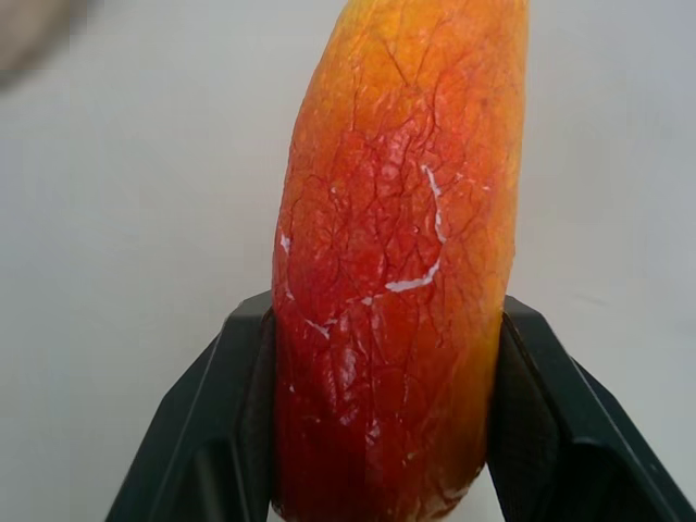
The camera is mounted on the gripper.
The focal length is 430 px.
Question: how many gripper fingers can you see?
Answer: two

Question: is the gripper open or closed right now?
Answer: closed around something

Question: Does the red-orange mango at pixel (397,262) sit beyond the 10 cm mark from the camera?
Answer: no

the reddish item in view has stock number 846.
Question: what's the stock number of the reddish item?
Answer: its stock number is 846.

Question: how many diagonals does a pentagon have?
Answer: five

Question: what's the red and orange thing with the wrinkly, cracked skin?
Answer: looks like a mango, maybe a fake one

